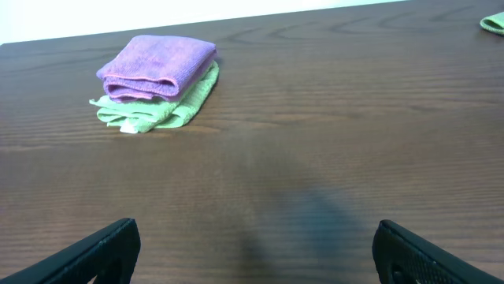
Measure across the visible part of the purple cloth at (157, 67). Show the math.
Actual span: about 14.1 cm
Edges: (98, 70), (209, 65)
Apparent span = sqrt((209 - 98)^2 + (70 - 65)^2) = 111 px
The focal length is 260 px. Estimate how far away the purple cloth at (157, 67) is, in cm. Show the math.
Distance from the camera = focal length * actual span / apparent span = 260 * 14.1 / 111 = 33.0 cm
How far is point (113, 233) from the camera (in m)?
0.080
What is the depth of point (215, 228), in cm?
23.3
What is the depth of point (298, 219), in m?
0.231
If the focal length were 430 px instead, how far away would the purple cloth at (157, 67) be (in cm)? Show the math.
Distance from the camera = focal length * actual span / apparent span = 430 * 14.1 / 111 = 54.6 cm
